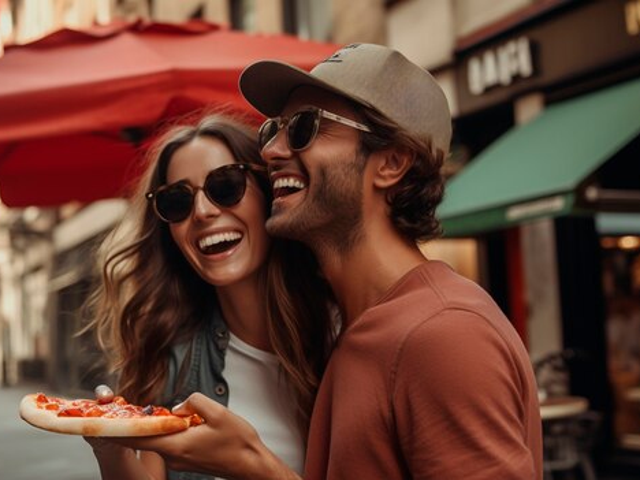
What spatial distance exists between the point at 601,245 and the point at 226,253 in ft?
23.6

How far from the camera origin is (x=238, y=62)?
4268mm

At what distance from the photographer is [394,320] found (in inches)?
66.9

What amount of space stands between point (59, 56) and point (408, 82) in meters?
2.80

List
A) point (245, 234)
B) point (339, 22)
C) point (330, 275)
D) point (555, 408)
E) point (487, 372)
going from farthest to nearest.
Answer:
point (339, 22) → point (555, 408) → point (245, 234) → point (330, 275) → point (487, 372)

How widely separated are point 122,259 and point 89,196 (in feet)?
10.2

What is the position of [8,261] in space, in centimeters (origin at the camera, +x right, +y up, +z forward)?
(-1287, -91, 3692)

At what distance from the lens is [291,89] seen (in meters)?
2.10

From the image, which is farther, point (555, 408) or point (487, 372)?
point (555, 408)

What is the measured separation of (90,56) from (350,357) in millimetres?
2976

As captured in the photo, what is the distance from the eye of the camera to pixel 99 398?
7.06 feet

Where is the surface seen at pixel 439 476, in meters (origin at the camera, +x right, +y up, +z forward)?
(0.20, -0.40, 1.54)

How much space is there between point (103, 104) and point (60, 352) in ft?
74.7

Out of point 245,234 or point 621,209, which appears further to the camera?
point 621,209

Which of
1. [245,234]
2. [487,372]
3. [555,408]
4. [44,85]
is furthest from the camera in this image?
[555,408]

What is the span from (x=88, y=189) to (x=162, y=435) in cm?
403

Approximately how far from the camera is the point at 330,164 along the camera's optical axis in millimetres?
1910

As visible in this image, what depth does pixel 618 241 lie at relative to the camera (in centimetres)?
884

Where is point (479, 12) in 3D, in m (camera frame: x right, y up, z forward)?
(1.73, 2.46, 9.91)

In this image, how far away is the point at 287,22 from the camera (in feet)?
46.0

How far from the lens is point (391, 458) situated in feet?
5.38

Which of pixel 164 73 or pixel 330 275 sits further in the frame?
pixel 164 73

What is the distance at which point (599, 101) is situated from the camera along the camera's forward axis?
8.14 meters
